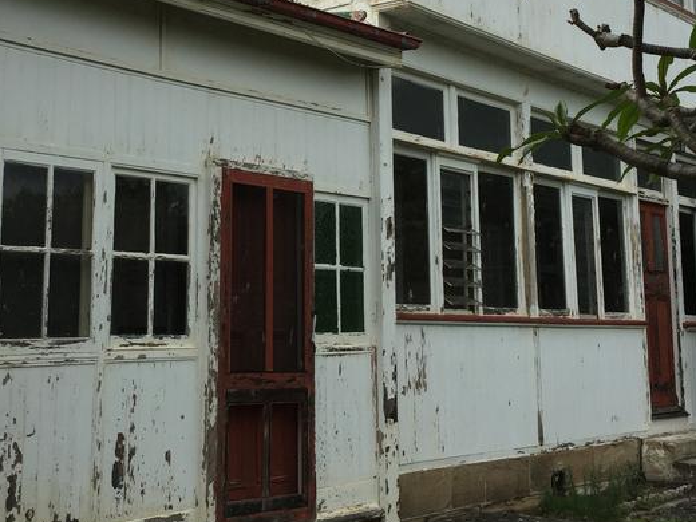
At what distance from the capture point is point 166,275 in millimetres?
5268

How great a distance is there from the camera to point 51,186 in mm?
4812

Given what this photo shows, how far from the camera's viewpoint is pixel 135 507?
4939mm

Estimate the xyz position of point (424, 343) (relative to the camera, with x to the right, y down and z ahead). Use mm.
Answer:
(601, 642, 6764)

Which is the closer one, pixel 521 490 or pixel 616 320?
pixel 521 490

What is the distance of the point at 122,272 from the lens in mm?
5073

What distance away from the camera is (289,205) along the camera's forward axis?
591 cm

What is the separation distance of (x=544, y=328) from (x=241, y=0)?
13.6ft

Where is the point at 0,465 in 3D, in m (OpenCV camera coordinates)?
(-1.77, 1.04, 4.47)

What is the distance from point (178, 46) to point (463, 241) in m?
3.07

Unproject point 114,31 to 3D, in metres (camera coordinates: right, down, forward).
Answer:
(-1.38, -1.36, 5.14)

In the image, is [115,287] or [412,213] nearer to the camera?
[115,287]

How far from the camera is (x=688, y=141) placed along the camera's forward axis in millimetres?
2386

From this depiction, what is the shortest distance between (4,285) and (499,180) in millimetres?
4641

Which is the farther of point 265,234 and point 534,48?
point 534,48

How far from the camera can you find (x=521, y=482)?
7.44 meters

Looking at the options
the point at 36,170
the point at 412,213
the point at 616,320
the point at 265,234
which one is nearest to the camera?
the point at 36,170

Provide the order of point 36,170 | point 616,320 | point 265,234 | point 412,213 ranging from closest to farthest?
point 36,170, point 265,234, point 412,213, point 616,320

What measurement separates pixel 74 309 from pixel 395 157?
2977 mm

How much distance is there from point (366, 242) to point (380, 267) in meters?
0.21

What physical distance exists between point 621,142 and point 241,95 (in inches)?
138

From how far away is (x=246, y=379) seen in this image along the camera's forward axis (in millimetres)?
5517

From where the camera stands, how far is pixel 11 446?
4.51 m
